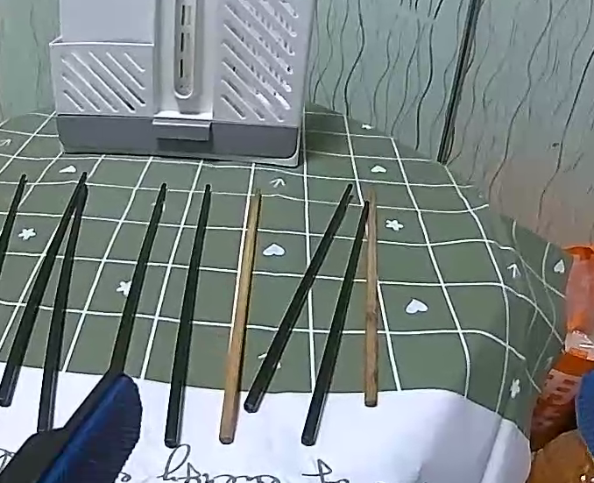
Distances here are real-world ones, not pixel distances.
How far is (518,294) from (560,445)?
0.759ft

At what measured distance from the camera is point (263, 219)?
16.69 inches

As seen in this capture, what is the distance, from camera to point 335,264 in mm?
389

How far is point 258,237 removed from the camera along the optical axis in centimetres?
40.6

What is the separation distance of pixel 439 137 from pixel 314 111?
27.4 cm

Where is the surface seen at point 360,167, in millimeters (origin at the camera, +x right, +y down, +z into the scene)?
(61, -72, 520)

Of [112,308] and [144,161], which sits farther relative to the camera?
[144,161]

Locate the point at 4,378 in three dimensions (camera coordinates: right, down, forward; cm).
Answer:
(-17.1, 7.9, 27.3)

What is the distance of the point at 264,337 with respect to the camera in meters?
0.325

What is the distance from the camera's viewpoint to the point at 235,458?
0.825 ft

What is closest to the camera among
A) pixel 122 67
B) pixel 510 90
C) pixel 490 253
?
pixel 490 253

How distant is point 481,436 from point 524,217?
1.970 feet

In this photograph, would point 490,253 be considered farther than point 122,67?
No

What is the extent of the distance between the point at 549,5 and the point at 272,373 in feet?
2.118

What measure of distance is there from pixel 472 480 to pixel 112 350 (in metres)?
0.240

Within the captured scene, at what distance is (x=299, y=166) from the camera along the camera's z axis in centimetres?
50.9

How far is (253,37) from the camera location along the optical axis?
429mm

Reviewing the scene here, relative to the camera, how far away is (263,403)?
0.934ft

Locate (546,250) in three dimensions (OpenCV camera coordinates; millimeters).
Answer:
(235, 9, 473)

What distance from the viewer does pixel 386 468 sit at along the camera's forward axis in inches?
10.00

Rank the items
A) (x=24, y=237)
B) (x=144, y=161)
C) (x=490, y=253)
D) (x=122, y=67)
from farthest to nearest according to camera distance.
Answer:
(x=144, y=161) → (x=122, y=67) → (x=490, y=253) → (x=24, y=237)

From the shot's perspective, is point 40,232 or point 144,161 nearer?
point 40,232

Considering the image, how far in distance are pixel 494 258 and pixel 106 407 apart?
0.362 meters
